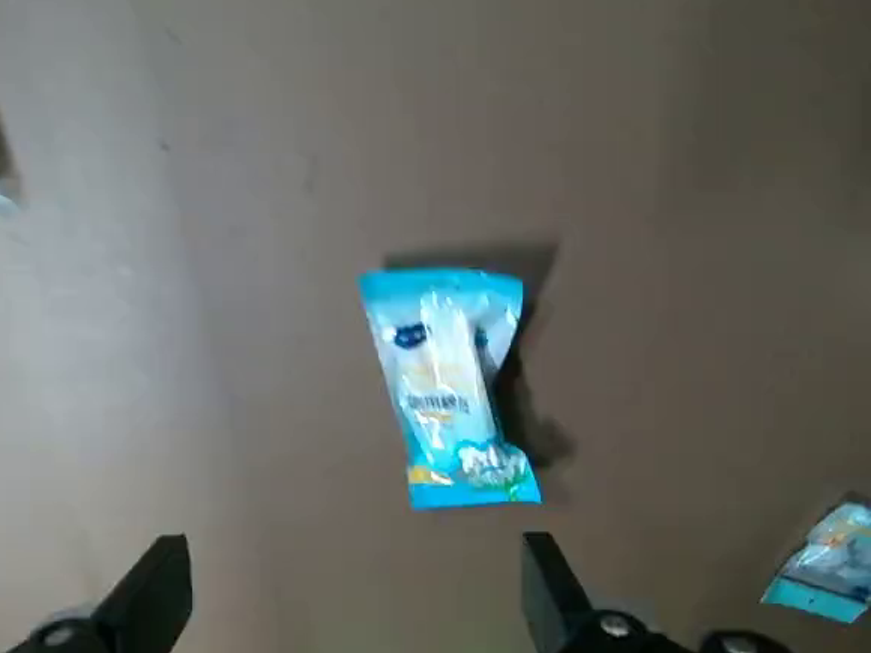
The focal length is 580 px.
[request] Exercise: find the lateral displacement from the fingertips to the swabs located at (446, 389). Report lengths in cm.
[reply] 4.1cm to the right
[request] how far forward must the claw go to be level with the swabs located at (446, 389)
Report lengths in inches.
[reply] 7.9in
